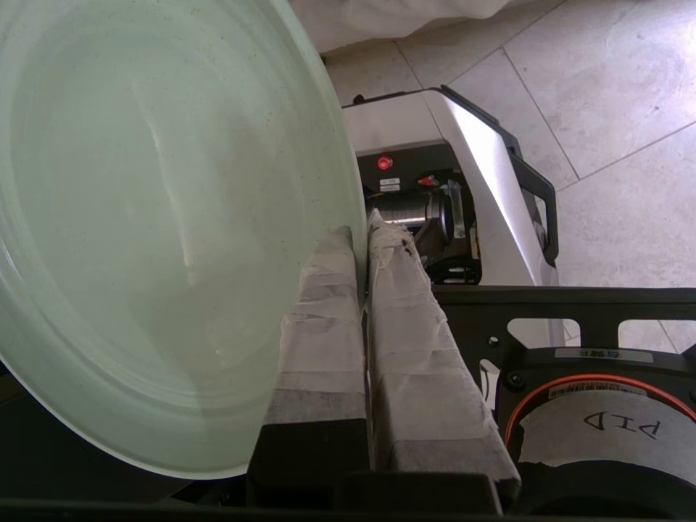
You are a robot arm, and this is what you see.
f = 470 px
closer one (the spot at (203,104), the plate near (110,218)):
the spot at (203,104)
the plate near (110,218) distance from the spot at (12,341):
69 millimetres
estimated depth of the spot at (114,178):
196 millimetres
